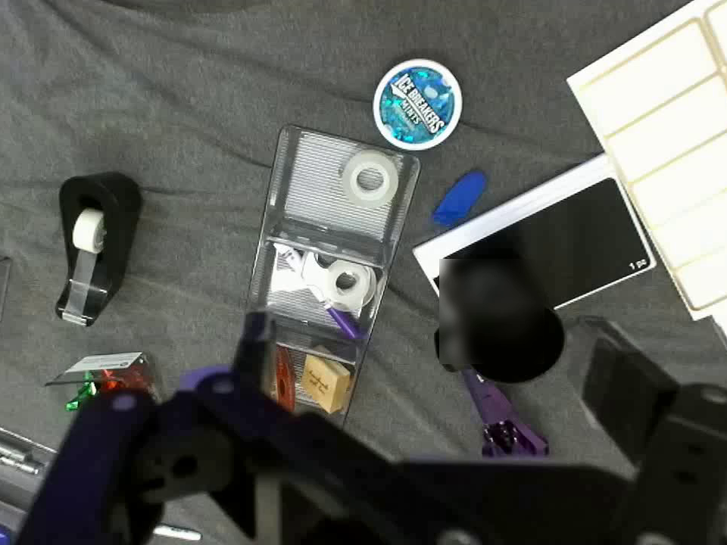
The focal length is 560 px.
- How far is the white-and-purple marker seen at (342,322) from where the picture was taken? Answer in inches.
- 23.5 in.
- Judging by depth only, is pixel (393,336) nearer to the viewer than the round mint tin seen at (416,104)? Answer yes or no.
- no
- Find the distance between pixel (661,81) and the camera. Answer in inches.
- Approximately 19.8 in.
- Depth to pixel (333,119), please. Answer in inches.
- The depth is 20.8 in.
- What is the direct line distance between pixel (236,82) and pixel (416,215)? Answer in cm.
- roughly 21.6 cm
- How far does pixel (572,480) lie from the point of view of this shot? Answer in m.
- Roughly 0.094 m.
